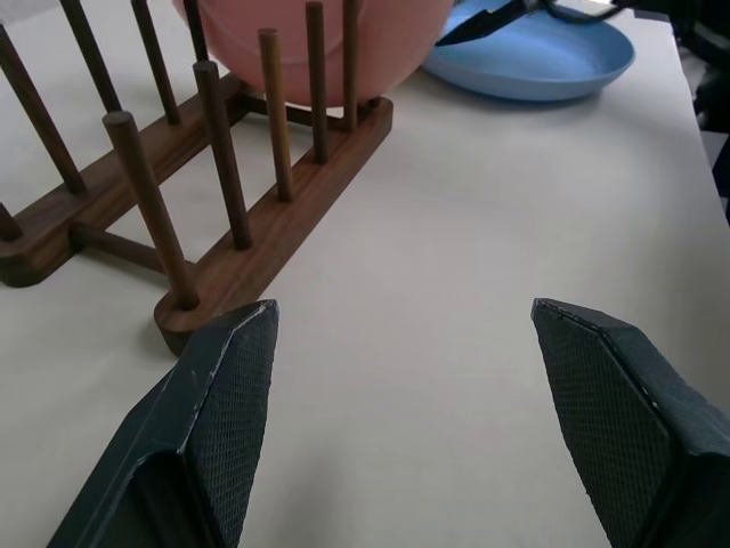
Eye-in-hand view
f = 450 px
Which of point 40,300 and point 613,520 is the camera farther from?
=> My answer is point 40,300.
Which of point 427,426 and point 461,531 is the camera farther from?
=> My answer is point 427,426.
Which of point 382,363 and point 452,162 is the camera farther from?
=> My answer is point 452,162.
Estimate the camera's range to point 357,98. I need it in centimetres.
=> Its depth is about 26.8 cm.
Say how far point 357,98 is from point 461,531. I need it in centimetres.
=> That's roughly 22.9 cm.
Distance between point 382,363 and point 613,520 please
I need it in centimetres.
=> Looks like 10.9 cm.
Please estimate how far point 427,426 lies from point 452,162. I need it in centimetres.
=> Approximately 17.4 cm.
